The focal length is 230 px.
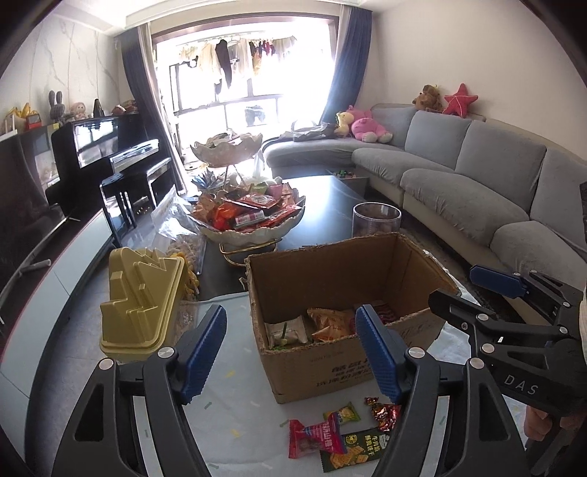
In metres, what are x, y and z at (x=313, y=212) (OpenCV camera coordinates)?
(0.073, -0.122, 0.732)

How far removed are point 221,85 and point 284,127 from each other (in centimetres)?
145.4

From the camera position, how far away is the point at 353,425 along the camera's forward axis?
0.717ft

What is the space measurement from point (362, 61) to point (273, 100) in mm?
1897

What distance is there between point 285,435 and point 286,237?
47.8 centimetres

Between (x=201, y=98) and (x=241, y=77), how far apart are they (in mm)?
1115

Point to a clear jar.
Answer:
[376,220]

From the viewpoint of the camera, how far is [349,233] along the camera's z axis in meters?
0.611

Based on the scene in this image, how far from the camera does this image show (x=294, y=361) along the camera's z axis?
0.597 ft

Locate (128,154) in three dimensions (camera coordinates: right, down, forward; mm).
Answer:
(-1251, -732, 1295)

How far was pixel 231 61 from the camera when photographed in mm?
2180

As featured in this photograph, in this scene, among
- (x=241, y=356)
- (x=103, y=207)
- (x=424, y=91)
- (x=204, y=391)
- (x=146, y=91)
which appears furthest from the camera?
(x=146, y=91)

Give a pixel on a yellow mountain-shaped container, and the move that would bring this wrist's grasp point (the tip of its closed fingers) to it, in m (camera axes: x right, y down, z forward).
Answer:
(143,305), offset (-0.199, 0.040, 0.121)

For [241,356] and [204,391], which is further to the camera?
[241,356]

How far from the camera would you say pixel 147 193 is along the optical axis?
1.603 m

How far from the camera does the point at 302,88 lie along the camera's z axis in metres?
2.926

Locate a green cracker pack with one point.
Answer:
(352, 453)

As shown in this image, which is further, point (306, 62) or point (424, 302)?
point (306, 62)

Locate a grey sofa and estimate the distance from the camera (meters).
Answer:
(477,176), 1.083 meters

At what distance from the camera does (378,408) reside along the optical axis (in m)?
0.219

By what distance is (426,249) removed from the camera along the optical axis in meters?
1.166

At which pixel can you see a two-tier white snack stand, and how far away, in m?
(250, 217), 0.490 m

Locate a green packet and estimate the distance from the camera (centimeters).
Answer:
(347, 413), 22.5 centimeters
